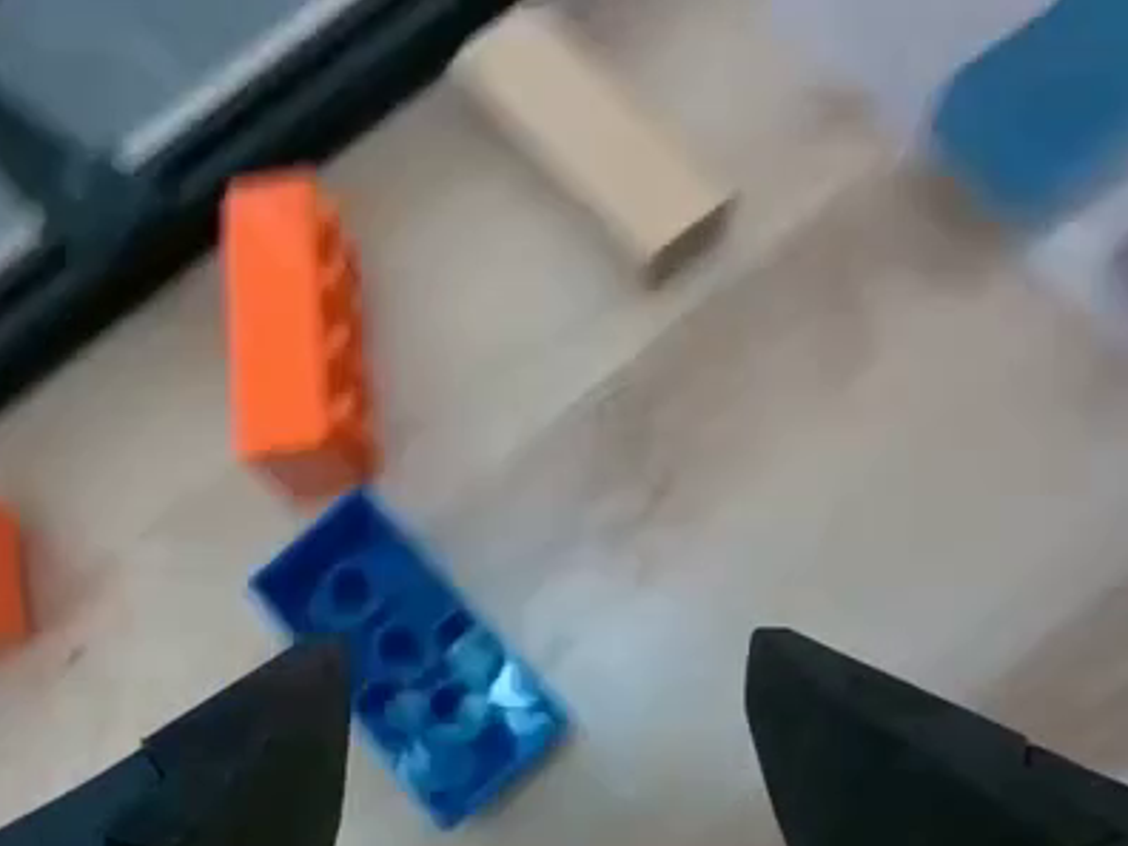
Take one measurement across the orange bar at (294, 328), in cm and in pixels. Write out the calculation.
Real size ≈ 7.6 cm
Edges: (281, 169), (310, 504)
Size in pixels = √((310 − 281)² + (504 − 169)²) = 336 px
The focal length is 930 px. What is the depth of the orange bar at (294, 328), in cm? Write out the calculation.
Depth = focal length × real size ÷ size in pixels = 930 × 7.6 ÷ 336 = 21.0 cm
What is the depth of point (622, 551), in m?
0.206
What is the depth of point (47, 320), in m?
0.224
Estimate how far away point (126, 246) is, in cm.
22.1
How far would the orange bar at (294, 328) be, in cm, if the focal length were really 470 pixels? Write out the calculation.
Depth = focal length × real size ÷ size in pixels = 470 × 7.6 ÷ 336 = 10.6 cm
